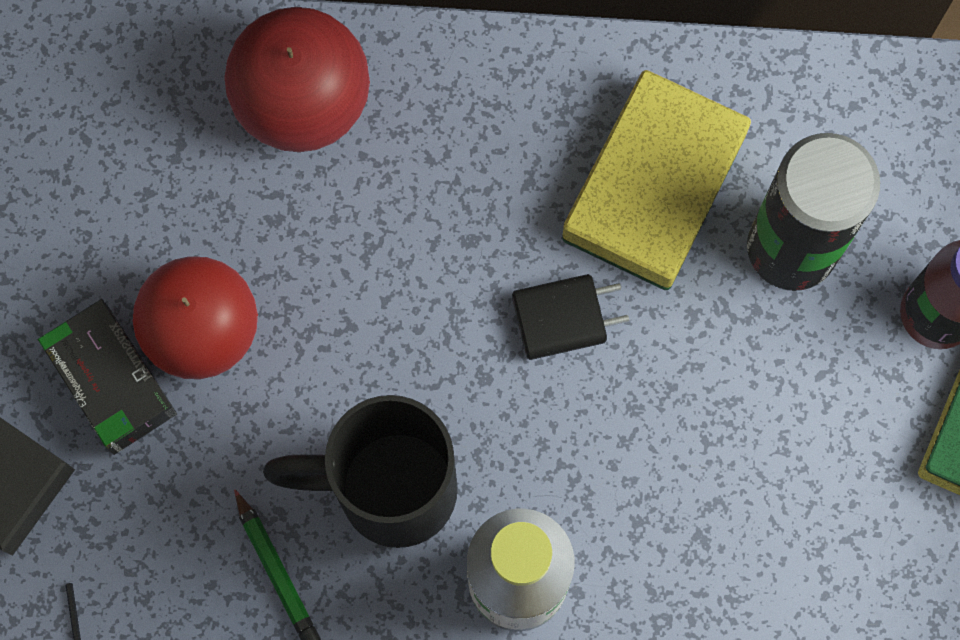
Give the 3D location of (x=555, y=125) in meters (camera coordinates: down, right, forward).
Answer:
(-0.115, 0.044, 1.172)

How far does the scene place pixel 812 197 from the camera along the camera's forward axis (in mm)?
1021

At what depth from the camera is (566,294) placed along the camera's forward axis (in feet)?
3.719

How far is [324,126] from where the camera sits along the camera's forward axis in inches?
43.93

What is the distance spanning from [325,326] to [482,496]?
0.438 ft

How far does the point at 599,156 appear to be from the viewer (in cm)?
113.8

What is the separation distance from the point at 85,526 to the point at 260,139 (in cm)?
24.0

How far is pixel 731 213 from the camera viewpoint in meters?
1.159

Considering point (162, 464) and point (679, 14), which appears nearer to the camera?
point (162, 464)

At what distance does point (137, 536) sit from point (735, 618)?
0.337m

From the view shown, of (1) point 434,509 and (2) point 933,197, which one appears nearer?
(1) point 434,509

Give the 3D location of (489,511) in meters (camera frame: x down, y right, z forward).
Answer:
(0.108, 0.005, 1.120)

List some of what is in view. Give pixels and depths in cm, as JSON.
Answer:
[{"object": "can", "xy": [812, 210], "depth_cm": 102.0}, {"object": "box", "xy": [107, 377], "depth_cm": 111.2}]

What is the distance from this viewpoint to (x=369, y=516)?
39.87 inches

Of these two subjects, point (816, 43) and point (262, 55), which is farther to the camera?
point (816, 43)

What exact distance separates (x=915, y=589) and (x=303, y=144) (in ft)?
1.390

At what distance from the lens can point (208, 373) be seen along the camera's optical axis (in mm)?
1101

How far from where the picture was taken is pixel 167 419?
112.9cm
